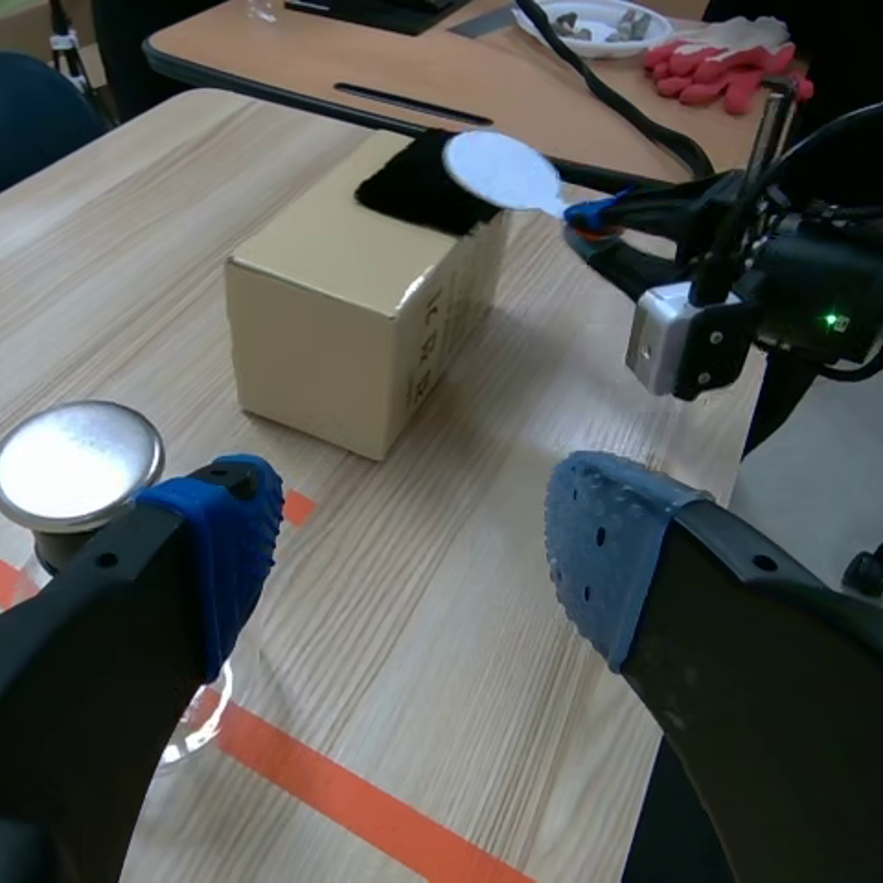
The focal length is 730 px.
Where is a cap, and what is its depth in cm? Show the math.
Location: (76, 462)
Opposite edges: (14, 521), (131, 409)
Size in pixels = √((131 − 14)² + (521 − 409)²) = 162 px
Real size ≈ 4.8 cm
Distance = focal length × real size / size in pixels = 730 × 4.8 / 162 = 21.6 cm
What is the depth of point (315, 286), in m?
0.348
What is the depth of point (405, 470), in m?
0.408
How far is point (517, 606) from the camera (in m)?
0.353
